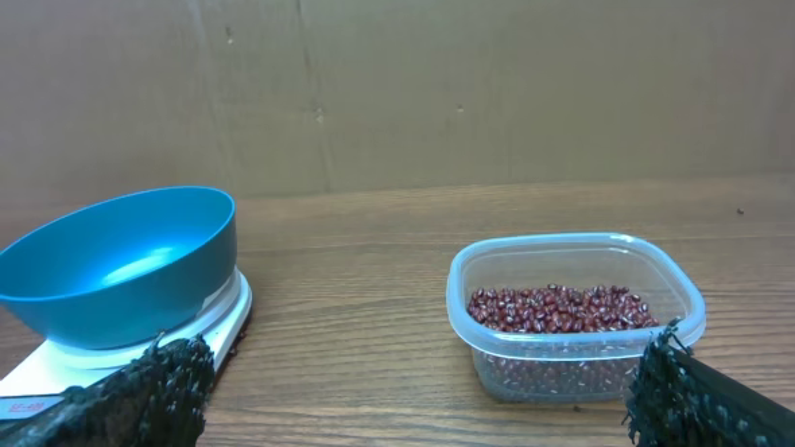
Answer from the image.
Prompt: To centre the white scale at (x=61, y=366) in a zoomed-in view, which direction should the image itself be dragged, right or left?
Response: Right

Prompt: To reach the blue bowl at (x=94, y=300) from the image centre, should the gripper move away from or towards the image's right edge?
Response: Away from

